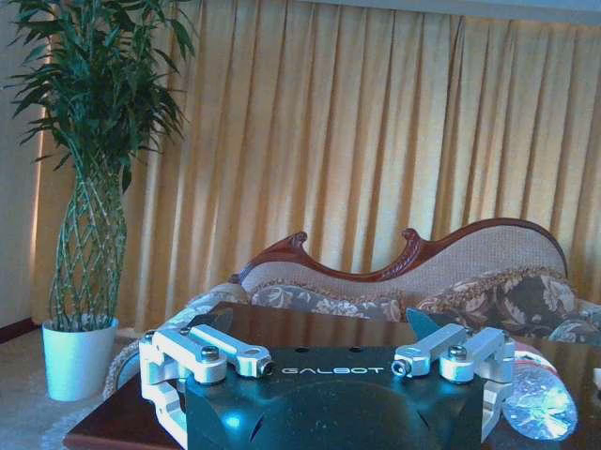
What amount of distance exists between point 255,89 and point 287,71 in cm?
23.7

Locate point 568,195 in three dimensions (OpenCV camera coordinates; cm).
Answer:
(173.3, -22.4, 238.4)

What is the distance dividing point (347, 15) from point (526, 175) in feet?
5.117

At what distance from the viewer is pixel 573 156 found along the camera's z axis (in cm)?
237.3

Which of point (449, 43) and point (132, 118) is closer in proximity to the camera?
point (132, 118)

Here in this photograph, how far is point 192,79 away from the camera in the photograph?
2419mm

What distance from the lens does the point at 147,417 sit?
13.47 inches

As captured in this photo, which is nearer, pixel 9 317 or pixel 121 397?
pixel 121 397

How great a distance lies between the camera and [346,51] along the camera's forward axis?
2.378 m

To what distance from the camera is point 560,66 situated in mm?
2356

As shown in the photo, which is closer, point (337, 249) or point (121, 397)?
point (121, 397)

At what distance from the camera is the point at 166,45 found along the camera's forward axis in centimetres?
239.7

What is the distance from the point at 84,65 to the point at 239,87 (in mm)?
988

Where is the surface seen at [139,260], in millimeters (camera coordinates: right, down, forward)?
(-1089, 204, 2470)

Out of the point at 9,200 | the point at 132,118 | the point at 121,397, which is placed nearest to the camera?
the point at 121,397

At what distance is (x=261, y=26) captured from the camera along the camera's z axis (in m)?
2.390

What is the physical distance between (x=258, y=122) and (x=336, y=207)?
29.83 inches

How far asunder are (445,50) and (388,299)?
168.7 cm

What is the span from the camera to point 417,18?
235.1cm

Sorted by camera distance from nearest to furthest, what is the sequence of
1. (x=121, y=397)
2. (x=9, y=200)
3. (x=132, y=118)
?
(x=121, y=397) < (x=132, y=118) < (x=9, y=200)

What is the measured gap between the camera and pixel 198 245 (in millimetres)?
2481

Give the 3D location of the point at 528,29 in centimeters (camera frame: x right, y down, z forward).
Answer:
(145.5, -129.2, 236.0)

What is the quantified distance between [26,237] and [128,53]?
1417 mm
